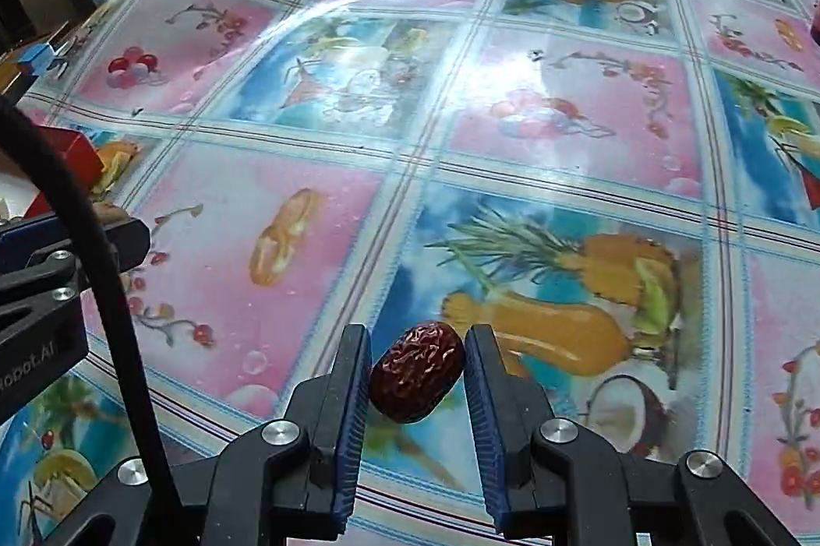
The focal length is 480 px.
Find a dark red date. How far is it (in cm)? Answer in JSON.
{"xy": [424, 361], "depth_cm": 11.3}
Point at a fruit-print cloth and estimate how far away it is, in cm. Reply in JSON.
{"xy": [726, 241], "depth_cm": 18.3}
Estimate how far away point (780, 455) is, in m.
0.123
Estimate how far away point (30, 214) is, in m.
0.201
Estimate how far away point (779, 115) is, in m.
0.229
